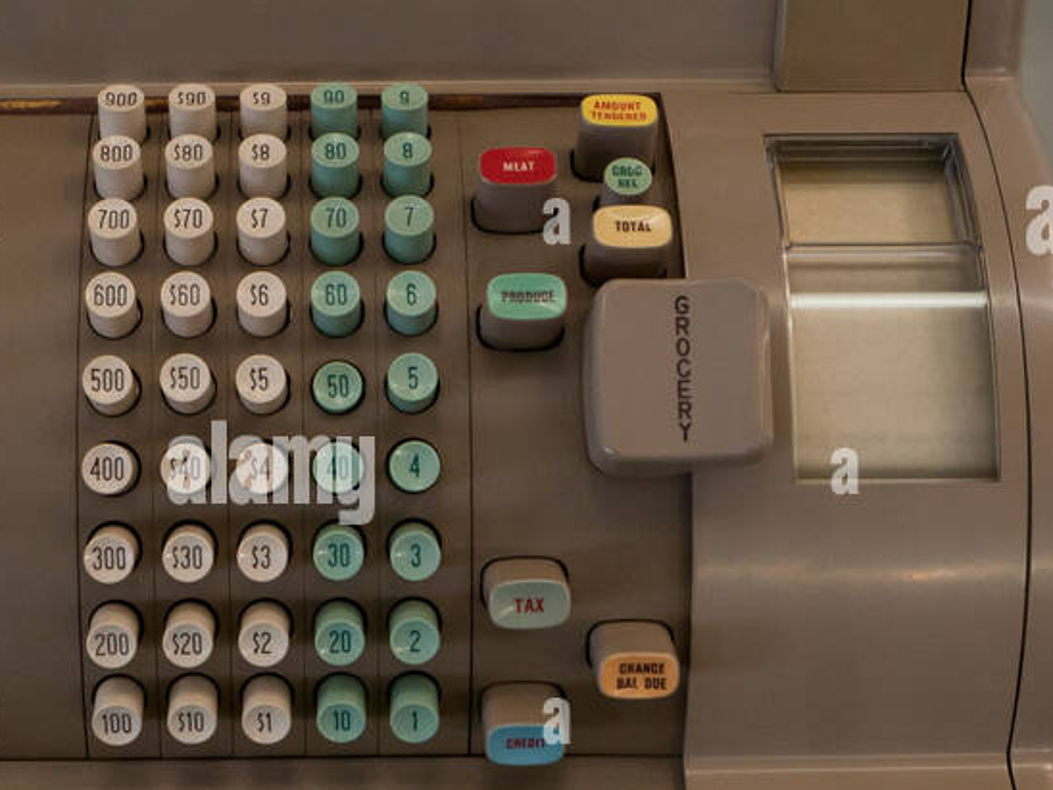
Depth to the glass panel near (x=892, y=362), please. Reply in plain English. The camera is separated from the glass panel near (x=892, y=362) by 74.9 cm.
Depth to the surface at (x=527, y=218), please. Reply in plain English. The camera is separated from the surface at (x=527, y=218) by 75.7 cm.
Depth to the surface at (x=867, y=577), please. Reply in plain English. The camera is separated from the surface at (x=867, y=577) by 73.6 cm.
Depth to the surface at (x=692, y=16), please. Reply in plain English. The camera is separated from the surface at (x=692, y=16) by 78.9 cm.
